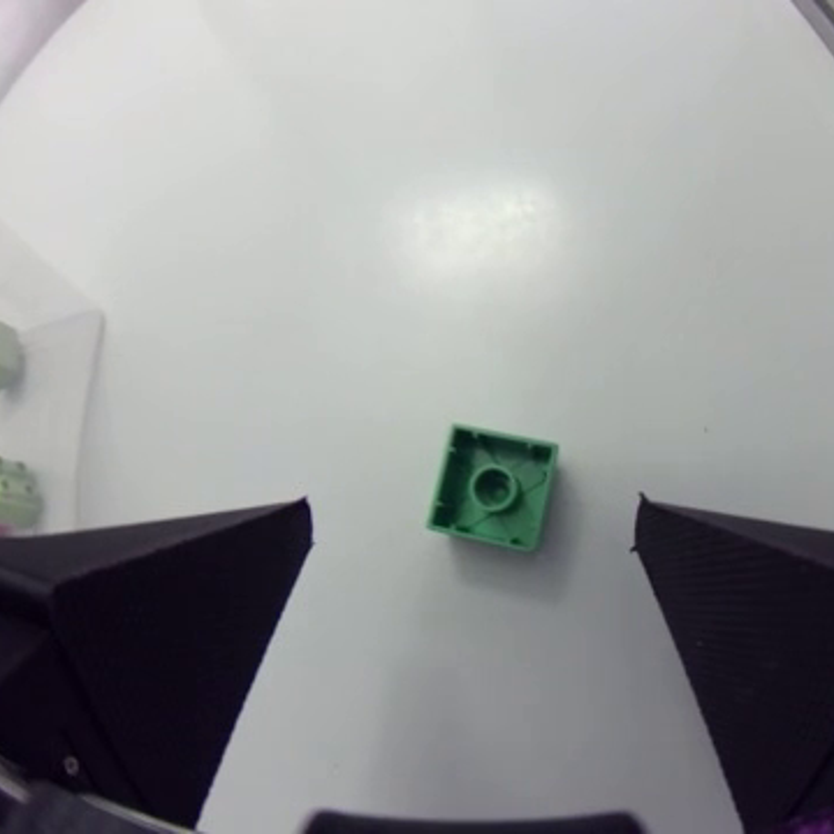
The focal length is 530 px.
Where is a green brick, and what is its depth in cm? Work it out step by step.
Position in the image: (489, 499)
Edge pixels: (440, 475), (546, 499)
Span in the image = √((546 − 440)² + (499 − 475)²) = 109 px
Physical span ≈ 3.2 cm
Depth = focal length × physical span ÷ span in the image = 530 × 3.2 ÷ 109 = 15.6 cm
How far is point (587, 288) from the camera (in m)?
0.182
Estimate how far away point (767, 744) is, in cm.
5.2
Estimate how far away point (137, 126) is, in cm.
28.1
